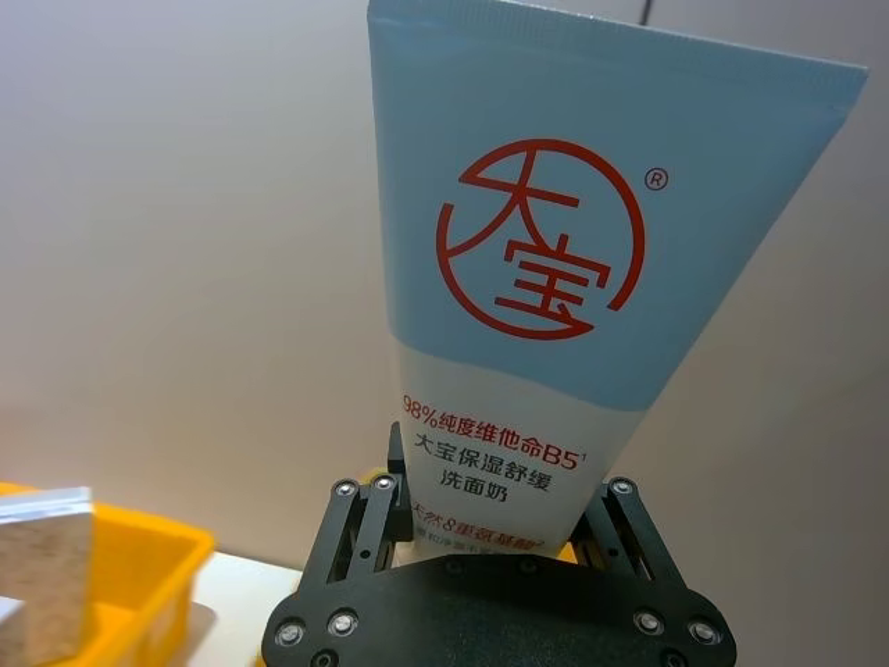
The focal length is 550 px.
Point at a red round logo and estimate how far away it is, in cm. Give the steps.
Pixel: (560, 267)
Edge pixels: (436, 239), (643, 239)
Size in the image = 643 - 436 = 207 px
Real size ≈ 3.6 cm
Distance from the camera = focal length · real size / size in the image = 550 · 3.6 / 207 = 9.6 cm
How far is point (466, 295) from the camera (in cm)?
10.3
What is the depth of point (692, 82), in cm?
7.9
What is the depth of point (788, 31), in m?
0.383
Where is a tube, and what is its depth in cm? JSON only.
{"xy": [588, 173], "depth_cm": 8.7}
